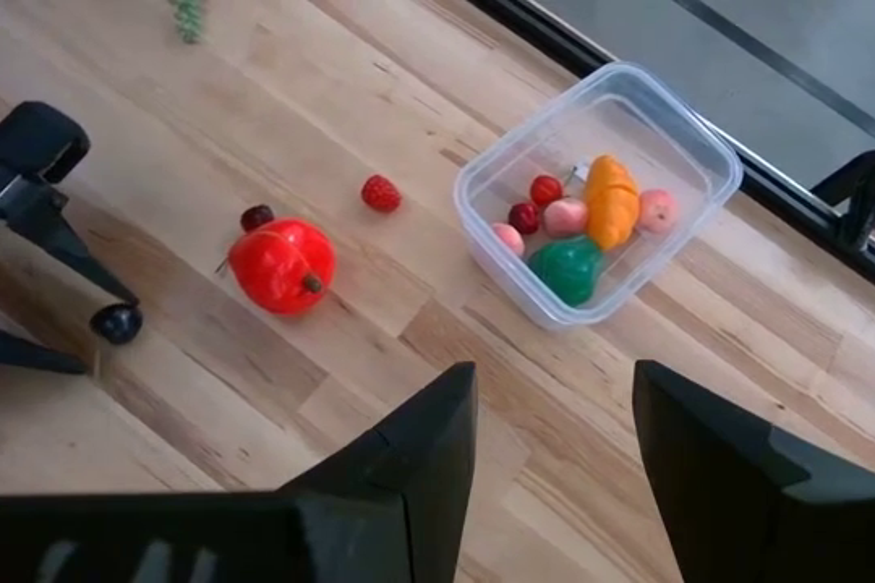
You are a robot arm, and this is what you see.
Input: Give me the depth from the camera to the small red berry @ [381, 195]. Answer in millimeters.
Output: I'd estimate 370 mm.
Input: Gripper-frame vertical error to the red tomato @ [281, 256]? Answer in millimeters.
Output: Move 34 mm down.
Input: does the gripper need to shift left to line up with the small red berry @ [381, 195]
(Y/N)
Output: Y
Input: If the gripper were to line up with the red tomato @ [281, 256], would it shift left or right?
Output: Going by the photo, left.
